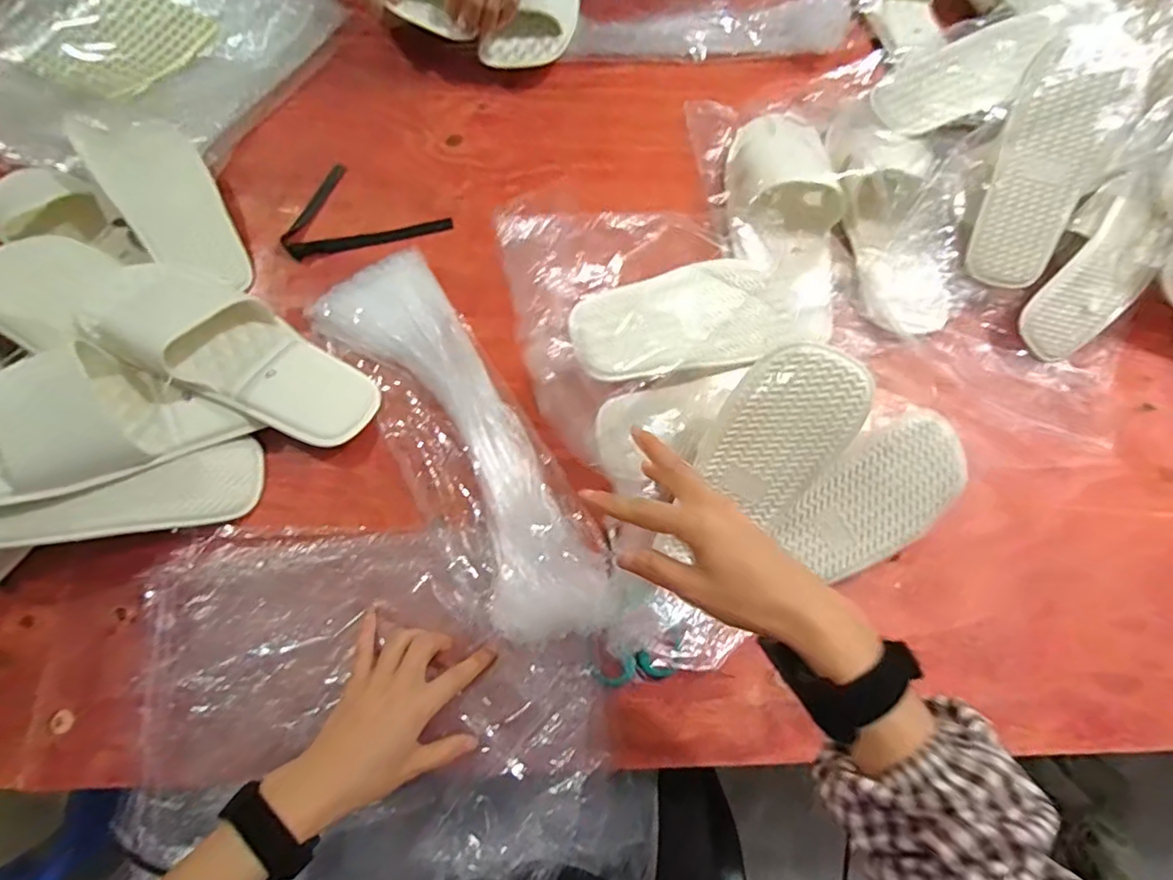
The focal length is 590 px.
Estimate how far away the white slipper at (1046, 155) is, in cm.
57.1
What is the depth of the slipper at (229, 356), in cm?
55.9
